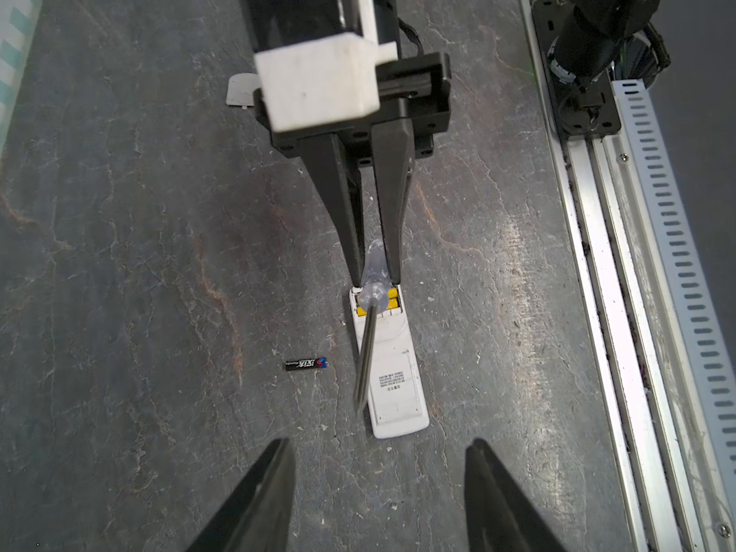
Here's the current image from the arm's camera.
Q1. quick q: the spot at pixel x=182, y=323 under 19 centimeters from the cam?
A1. No.

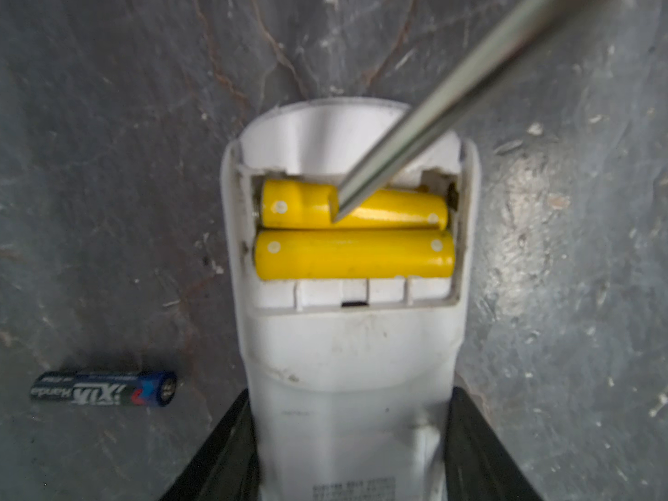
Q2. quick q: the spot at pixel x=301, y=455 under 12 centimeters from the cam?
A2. Yes.

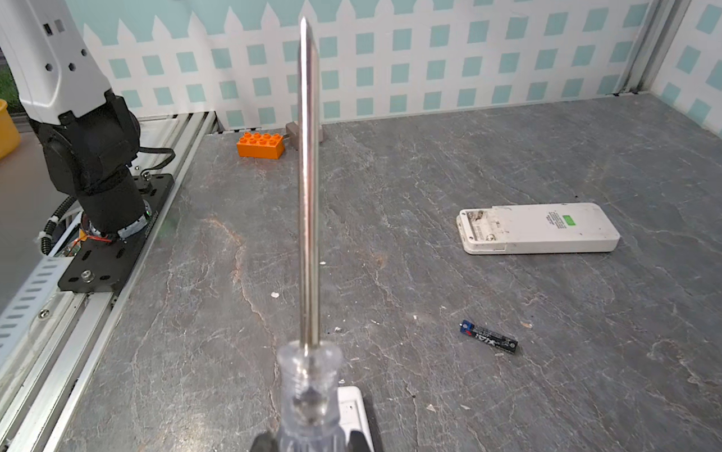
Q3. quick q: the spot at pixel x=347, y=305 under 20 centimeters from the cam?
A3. No.

